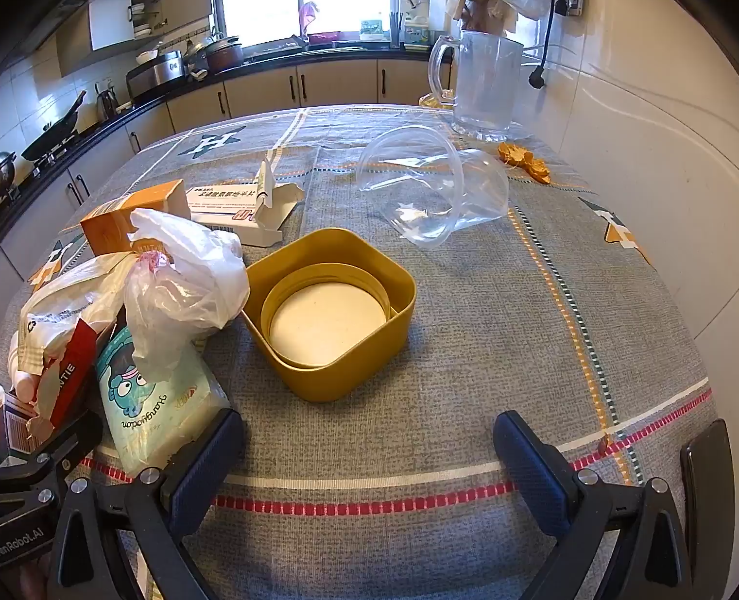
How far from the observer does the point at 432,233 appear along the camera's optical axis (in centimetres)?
17.5

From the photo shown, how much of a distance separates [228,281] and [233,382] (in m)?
0.061

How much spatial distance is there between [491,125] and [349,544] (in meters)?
0.434

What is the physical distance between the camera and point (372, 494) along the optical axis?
0.091m

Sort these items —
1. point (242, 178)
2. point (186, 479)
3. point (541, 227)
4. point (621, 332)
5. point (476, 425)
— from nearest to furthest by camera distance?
point (186, 479)
point (476, 425)
point (621, 332)
point (541, 227)
point (242, 178)

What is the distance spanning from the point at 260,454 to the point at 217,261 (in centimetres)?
7.5

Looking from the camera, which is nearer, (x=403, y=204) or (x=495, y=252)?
(x=495, y=252)

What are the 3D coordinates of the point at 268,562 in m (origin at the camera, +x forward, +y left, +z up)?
(0.070, 0.037, -0.093)

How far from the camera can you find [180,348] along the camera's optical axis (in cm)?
9.2

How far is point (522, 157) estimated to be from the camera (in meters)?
0.267

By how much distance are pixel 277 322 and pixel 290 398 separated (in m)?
0.039

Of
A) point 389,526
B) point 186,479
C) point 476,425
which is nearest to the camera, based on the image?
point 186,479

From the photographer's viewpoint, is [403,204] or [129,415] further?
[403,204]

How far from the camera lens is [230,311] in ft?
0.269

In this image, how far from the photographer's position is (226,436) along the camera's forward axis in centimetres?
8.8

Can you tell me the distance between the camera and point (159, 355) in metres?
0.084

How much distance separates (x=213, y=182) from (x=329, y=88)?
4.106 ft

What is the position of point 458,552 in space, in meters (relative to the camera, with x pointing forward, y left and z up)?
(0.073, -0.032, -0.088)

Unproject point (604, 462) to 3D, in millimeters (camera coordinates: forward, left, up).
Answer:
(88, -107, -70)

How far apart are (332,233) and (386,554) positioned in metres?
0.138

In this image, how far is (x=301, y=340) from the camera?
0.436ft

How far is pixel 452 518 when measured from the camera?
0.272 ft

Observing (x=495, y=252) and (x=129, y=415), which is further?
(x=495, y=252)
